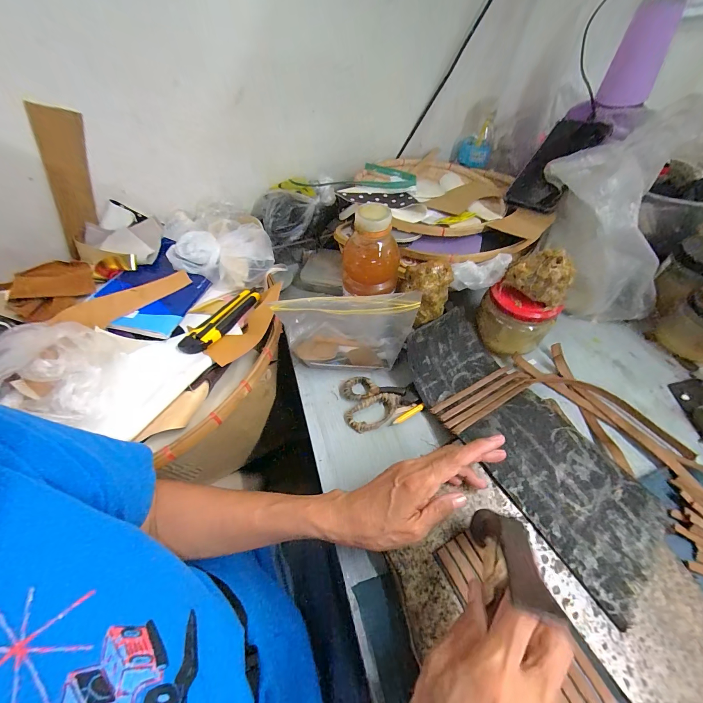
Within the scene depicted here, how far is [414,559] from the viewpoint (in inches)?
11.35

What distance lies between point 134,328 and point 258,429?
0.23 metres

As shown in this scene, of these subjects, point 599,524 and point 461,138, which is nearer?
point 599,524

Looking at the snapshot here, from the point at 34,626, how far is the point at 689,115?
2.489 ft

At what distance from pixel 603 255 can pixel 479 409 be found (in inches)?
10.84

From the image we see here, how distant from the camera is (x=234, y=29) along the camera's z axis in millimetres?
314

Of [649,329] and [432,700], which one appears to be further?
[649,329]

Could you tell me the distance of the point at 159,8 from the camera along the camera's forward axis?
302mm

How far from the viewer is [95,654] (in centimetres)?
16.5

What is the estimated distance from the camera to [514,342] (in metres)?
0.42

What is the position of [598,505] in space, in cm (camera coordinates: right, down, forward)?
(24.6, 15.3, 30.4)

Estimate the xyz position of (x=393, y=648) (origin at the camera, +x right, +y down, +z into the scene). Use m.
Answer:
(0.038, 0.264, 0.271)

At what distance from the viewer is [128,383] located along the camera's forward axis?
0.36m

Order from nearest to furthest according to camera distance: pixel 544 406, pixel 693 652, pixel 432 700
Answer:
1. pixel 432 700
2. pixel 693 652
3. pixel 544 406

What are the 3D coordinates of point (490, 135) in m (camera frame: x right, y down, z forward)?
(0.268, -0.415, 0.588)

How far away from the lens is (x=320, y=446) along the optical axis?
383 millimetres

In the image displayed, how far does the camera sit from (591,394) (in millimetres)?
400

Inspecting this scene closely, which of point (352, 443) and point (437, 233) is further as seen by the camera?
point (437, 233)

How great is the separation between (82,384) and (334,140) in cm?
63.1

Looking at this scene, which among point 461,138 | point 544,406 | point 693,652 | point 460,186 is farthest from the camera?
point 461,138

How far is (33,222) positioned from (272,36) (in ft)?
1.42

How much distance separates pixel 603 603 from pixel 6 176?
2.725 feet

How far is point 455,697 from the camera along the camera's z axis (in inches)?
6.65
